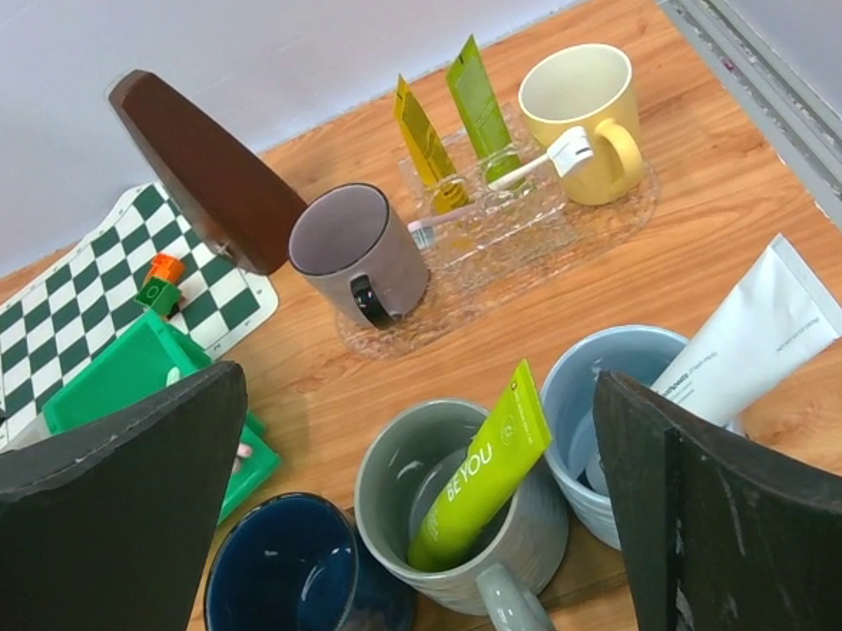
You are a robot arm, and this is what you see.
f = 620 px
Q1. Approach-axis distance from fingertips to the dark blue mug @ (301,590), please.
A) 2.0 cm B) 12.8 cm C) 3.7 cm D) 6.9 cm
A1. A

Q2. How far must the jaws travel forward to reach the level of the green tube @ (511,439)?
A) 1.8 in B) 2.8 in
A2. A

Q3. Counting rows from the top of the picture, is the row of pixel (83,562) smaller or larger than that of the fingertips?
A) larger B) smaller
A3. A

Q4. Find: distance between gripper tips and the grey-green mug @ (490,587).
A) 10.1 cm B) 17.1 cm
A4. B

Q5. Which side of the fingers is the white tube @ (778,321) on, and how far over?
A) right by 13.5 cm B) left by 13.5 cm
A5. A

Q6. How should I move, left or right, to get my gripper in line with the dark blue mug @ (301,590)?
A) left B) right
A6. A

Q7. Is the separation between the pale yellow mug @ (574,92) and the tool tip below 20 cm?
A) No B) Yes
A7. A

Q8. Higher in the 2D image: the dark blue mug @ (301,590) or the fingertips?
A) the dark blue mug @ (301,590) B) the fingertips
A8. B

